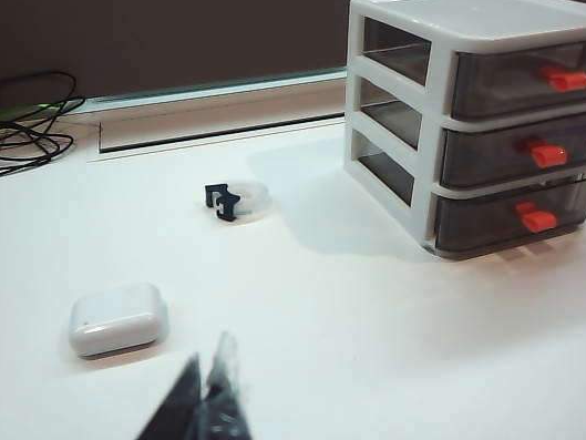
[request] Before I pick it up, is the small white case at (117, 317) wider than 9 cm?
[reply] No.
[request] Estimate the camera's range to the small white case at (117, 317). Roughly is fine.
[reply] 30 cm.
